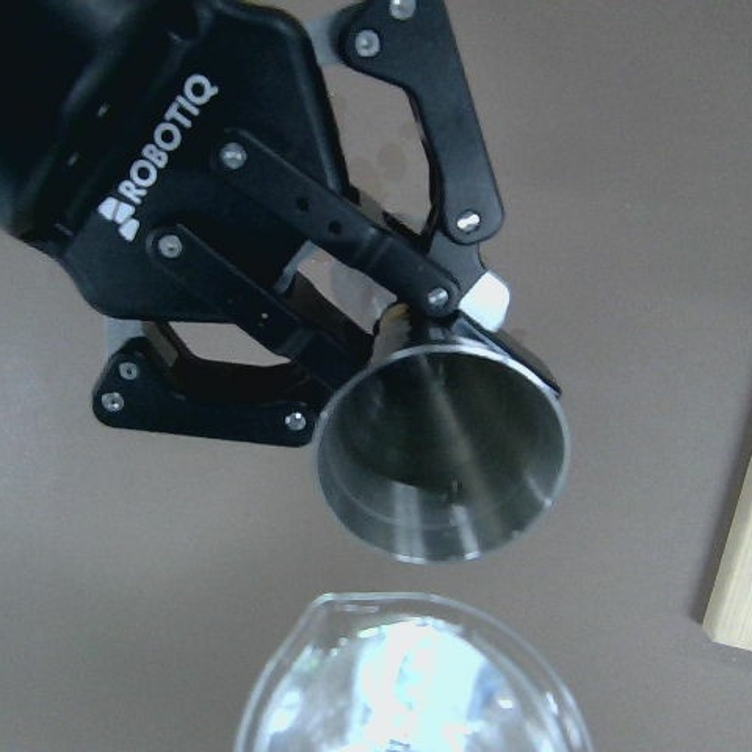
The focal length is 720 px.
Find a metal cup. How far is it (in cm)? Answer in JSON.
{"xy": [441, 447], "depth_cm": 17.4}
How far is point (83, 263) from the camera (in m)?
0.18
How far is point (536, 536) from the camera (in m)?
0.42
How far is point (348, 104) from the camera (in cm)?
40.1
